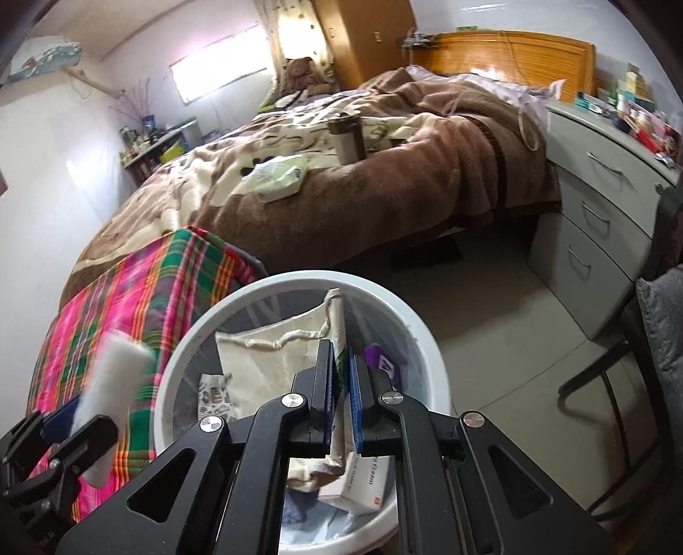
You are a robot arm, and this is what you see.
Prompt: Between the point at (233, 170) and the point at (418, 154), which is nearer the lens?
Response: I'd say the point at (418, 154).

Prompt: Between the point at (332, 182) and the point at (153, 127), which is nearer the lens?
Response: I'd say the point at (332, 182).

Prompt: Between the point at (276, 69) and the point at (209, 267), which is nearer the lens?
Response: I'd say the point at (209, 267).

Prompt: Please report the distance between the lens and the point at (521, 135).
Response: 45.3 cm or so.

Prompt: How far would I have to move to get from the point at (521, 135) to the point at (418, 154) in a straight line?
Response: 30.4 cm

